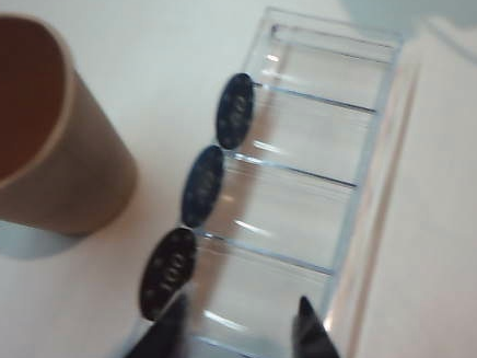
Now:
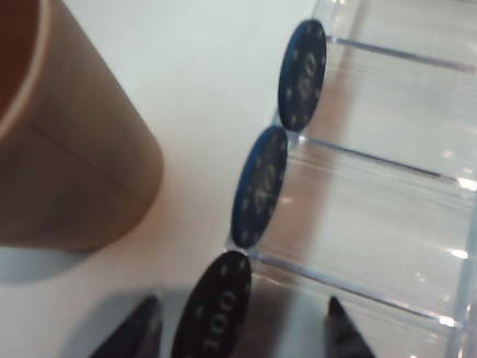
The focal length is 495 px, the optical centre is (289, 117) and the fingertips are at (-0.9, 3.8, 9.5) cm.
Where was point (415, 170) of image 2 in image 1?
[311, 175]
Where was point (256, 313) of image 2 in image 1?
[199, 273]
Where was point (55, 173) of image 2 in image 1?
[69, 176]
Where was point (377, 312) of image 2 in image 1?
[281, 269]
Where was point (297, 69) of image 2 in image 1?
[228, 107]
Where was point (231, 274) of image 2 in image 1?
[180, 242]
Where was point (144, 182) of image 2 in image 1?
[123, 183]
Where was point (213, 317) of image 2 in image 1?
[168, 270]
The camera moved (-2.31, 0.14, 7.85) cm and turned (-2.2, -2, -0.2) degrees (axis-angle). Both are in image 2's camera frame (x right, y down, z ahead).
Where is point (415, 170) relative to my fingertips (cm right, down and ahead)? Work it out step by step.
Match in image 1: (311, 175)
Lens distortion: small
Corrected for the turn = (311, 175) rotated by (2.2, 2, 0.2) degrees = (328, 156)
Disparity in x = 328 - 415 = -87 px
Pixels from centre = 328 - 289 = 39 px
Depth = (focal length * move right - pixels from centre * move ahead) / disparity = (495 * (-2.31) - 39 * 7.85) / (-87) = (-1143.45 - 306.15) / (-87) = -1449.6 / (-87) = 16.7 cm
Right of the camera = (x - centre x) * depth / focal length = (415 - 289) * 16.7 / 495 = 4.3 cm
Down from the camera = (y - centre y) * depth / focal length = (170 - 117) * 16.7 / 495 = 1.8 cm
From the fingertips = (right, down, depth) - fingertips = (4.3, 1.8, 16.7) - (-0.9, 3.8, 9.5) = (5.2, -2.0, 7.2) cm
Between the fingers? no
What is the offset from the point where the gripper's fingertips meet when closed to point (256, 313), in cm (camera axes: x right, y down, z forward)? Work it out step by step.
Match in image 1: (199, 273)
Lens distortion: small
Corrected for the turn = (199, 273) rotated by (2.2, 2, 0.2) degrees = (217, 251)
Disparity in y = 251 - 313 = -62 px
Pixels from centre = 251 - 117 = 134 px
Depth = (focal length * move down - pixels from centre * move ahead) / disparity = (495 * 0.14 - 134 * 7.85) / (-62) = (69.3 - 1051.9) / (-62) = -982.6 / (-62) = 15.8 cm
Right of the camera = (x - centre x) * depth / focal length = (256 - 289) * 15.8 / 495 = -1.1 cm
Down from the camera = (y - centre y) * depth / focal length = (313 - 117) * 15.8 / 495 = 6.3 cm
From the fingertips = (right, down, depth) - fingertips = (-1.1, 6.3, 15.8) - (-0.9, 3.8, 9.5) = (-0.2, 2.5, 6.3) cm
Between the fingers? no
